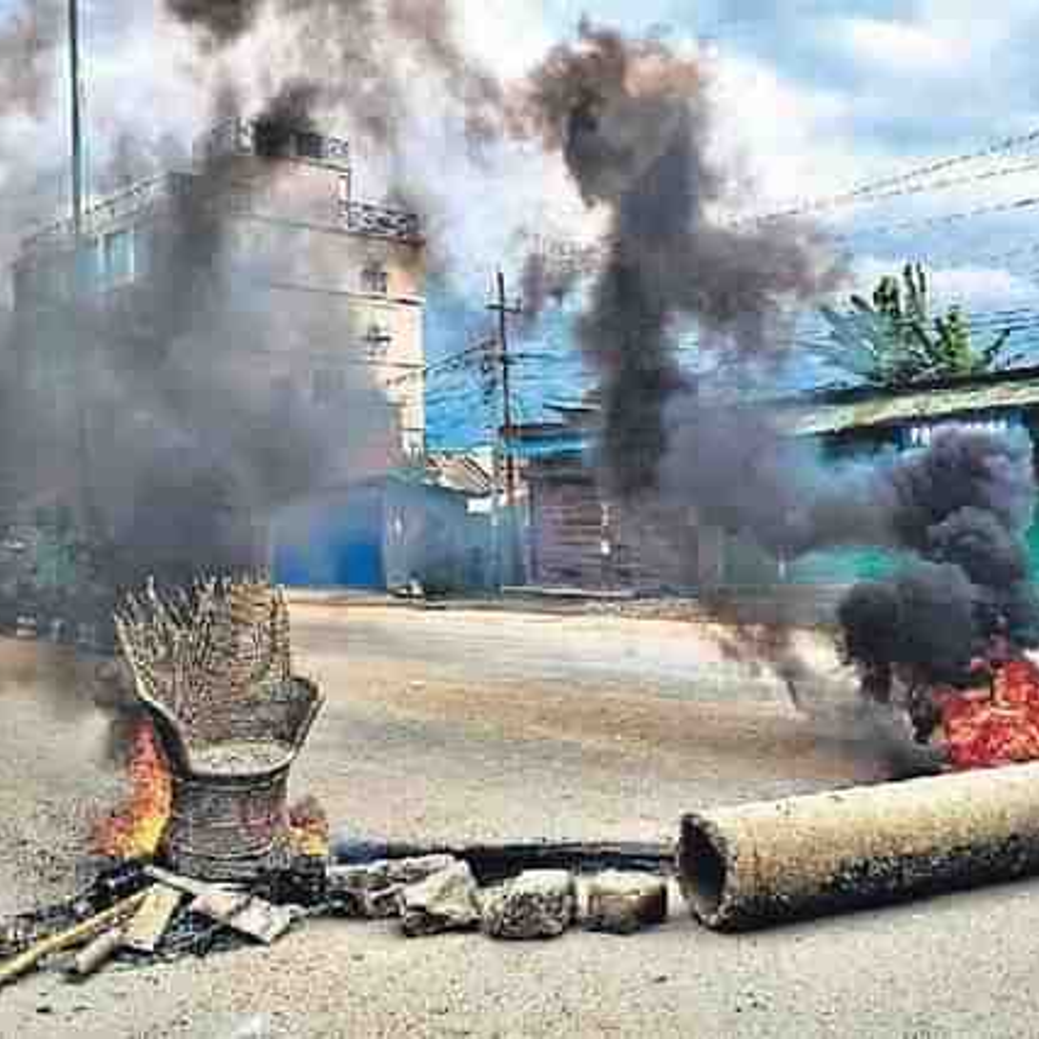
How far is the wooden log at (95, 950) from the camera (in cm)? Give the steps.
Edge pixels: (67, 977), (124, 930)
Real size ≈ 30.7 cm
Apparent size = sqrt((124 - 67)^2 + (977 - 930)^2) = 74 px
Focal length ≈ 1360 px
Distance = focal length * real size / apparent size = 1360 * 30.7 / 74 = 564.2 cm
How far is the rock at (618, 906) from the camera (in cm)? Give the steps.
Edge pixels: (578, 901), (669, 901)
Real size ≈ 40.5 cm
Apparent size = 669 - 578 = 91 px
Distance = focal length * real size / apparent size = 1360 * 40.5 / 91 = 605.3 cm
